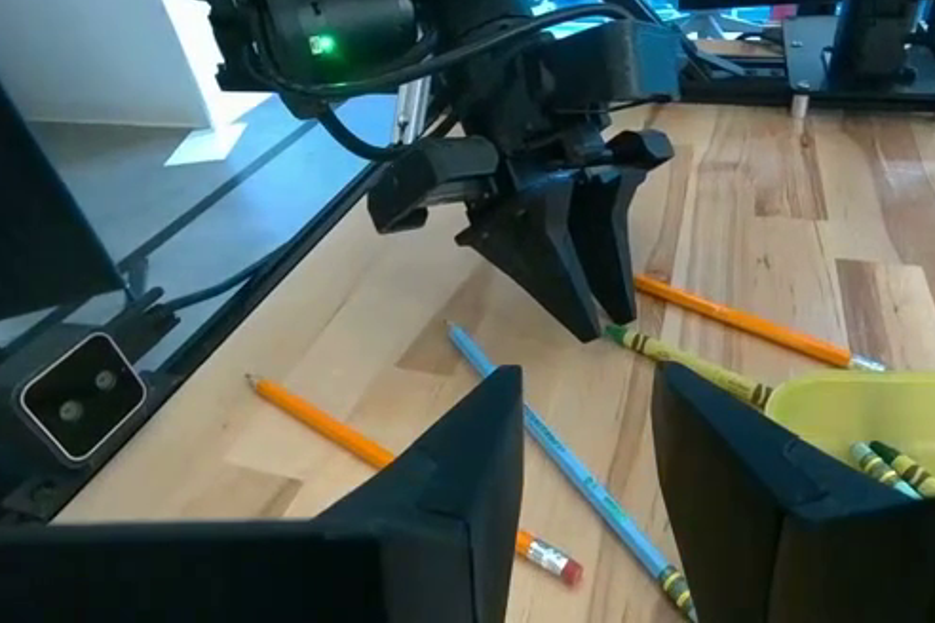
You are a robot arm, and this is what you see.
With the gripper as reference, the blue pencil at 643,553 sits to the right.
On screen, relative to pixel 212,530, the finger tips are higher.
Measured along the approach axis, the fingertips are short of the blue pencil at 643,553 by 3.0 in.
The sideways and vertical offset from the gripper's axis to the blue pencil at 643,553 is 1.2 in right and 4.3 in down.
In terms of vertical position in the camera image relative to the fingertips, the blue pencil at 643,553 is further down.
